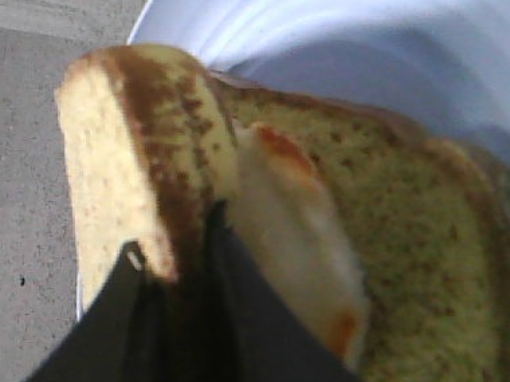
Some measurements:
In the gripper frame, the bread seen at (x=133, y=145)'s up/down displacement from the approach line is 3 centimeters up.
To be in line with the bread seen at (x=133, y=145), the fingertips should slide 1 centimeter to the left.
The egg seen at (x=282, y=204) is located 3 centimeters from the end effector's fingertips.
